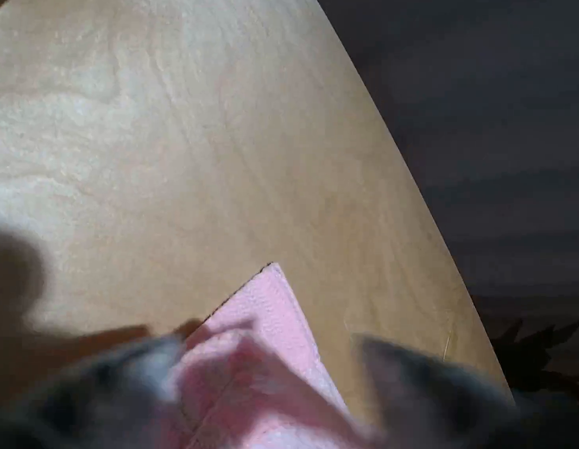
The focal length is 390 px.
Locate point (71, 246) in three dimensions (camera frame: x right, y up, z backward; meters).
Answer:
(-0.073, -0.007, -0.123)

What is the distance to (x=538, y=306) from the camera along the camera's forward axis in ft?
3.55

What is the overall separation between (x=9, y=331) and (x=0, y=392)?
0.74 inches

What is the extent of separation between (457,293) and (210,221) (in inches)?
11.74

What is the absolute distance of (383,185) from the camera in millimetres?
283

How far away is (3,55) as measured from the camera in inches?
4.33

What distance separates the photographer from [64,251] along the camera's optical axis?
4.75 inches

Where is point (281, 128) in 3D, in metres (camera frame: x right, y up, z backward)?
(-0.004, 0.052, -0.207)

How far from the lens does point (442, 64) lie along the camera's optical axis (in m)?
0.76

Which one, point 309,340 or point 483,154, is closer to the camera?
point 309,340

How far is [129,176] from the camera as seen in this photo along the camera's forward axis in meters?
0.14

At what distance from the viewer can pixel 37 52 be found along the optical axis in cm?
11.8

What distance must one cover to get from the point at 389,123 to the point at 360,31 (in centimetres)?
22.1

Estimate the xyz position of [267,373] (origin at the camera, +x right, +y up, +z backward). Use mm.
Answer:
(-10, -71, -179)

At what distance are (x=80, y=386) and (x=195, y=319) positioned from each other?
0.08 meters

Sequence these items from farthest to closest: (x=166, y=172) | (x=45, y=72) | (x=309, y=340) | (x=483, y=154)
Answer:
1. (x=483, y=154)
2. (x=309, y=340)
3. (x=166, y=172)
4. (x=45, y=72)

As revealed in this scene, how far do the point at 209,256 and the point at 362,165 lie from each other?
0.14m

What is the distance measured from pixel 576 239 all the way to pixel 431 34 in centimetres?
60.2

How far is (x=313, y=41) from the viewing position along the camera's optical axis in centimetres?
23.7

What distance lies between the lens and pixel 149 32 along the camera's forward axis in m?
0.15

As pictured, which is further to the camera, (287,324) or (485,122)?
(485,122)

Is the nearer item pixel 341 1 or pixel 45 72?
pixel 45 72

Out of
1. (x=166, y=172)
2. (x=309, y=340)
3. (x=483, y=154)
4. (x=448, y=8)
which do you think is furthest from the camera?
(x=483, y=154)
